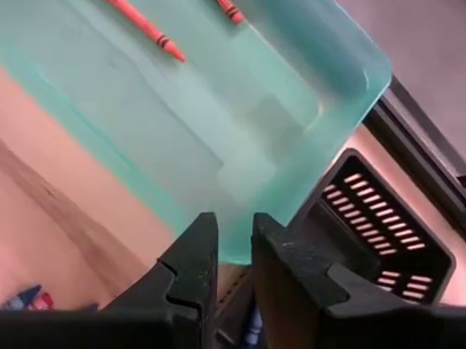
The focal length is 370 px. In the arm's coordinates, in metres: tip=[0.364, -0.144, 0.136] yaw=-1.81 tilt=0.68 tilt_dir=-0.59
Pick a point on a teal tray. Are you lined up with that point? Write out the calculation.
Teal tray: pixel (219, 131)
Going straight down, the gripper lands at: (162, 255)
Gap right in the picture ~ 0.040 m
Gap up in the picture ~ 0.090 m
Picture right, in the arm's axes = (cos(yaw), sin(yaw)) = (cos(-1.81), sin(-1.81)) = (-0.237, -0.972)
Picture up, in the arm's axes = (-sin(yaw), cos(yaw)) = (0.972, -0.237)
Move = gap right * picture right + gap up * picture up = 0.040 * (-0.237, -0.972) + 0.090 * (0.972, -0.237) = (0.078, -0.060) m
New position = tip + move = (0.364, -0.144) + (0.078, -0.060) = (0.442, -0.204) m
Distance to move = sqrt(0.078**2 + (-0.060)**2) = 0.098 m
Lined up (within 0.02 m)? 0.098 >= 0.02, so no
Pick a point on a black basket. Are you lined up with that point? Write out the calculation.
Black basket: pixel (357, 215)
Going straight down, the gripper lands at: (162, 255)
Gap right in the picture ~ 0.144 m
Gap up in the picture ~ 0.030 m
Picture right, in the arm's axes = (cos(yaw), sin(yaw)) = (cos(-1.81), sin(-1.81)) = (-0.237, -0.972)
Picture up, in the arm's axes = (-sin(yaw), cos(yaw)) = (0.972, -0.237)
Move = gap right * picture right + gap up * picture up = 0.144 * (-0.237, -0.972) + 0.030 * (0.972, -0.237) = (-0.005, -0.147) m
New position = tip + move = (0.364, -0.144) + (-0.005, -0.147) = (0.359, -0.291) m
Distance to move = sqrt((-0.005)**2 + (-0.147)**2) = 0.147 m
Lined up (within 0.02 m)? 0.147 >= 0.02, so no
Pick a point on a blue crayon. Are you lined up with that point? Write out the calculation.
Blue crayon: pixel (25, 297)
Going straight down, the gripper lands at: (162, 255)
Gap right in the picture ~ -0.077 m
Gap up in the picture ~ -0.025 m
Picture right, in the arm's axes = (cos(yaw), sin(yaw)) = (cos(-1.81), sin(-1.81)) = (-0.237, -0.972)
Picture up, in the arm's axes = (-sin(yaw), cos(yaw)) = (0.972, -0.237)
Move = gap right * picture right + gap up * picture up = -0.077 * (-0.237, -0.972) + (-0.025) * (0.972, -0.237) = (-0.006, 0.081) m
New position = tip + move = (0.364, -0.144) + (-0.006, 0.081) = (0.358, -0.063) m
Distance to move = sqrt((-0.006)**2 + 0.081**2) = 0.081 m
Lined up (within 0.02 m)? 0.081 >= 0.02, so no
